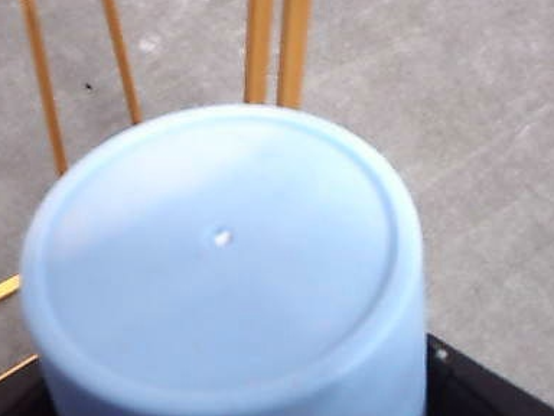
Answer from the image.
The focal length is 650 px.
> Is the separation between point <266, 412> and the camera under 17 cm? Reply YES or NO.
YES.
> What's the distance from my viewpoint to point <68, 390>?
About 8.0 cm.
> the depth at point <214, 87>?
About 32.0 cm.
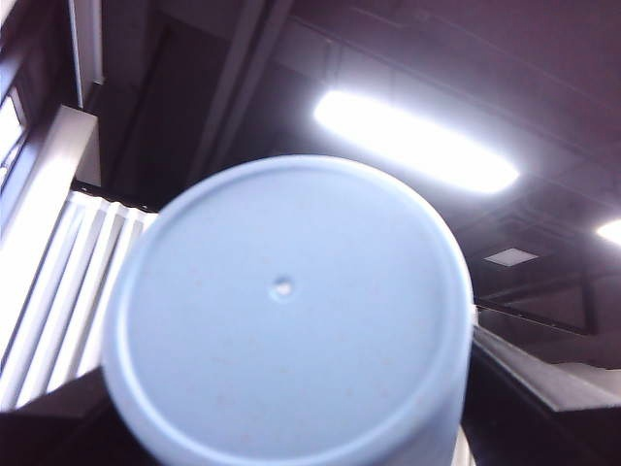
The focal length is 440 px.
> Is the separation between point <440, 299> and the camera under 4.8 cm? Reply YES or NO.
NO.
> What's the distance from my viewpoint to point <301, 239>?
About 9.2 cm.
> the depth at point <361, 251>?
About 9.0 cm.
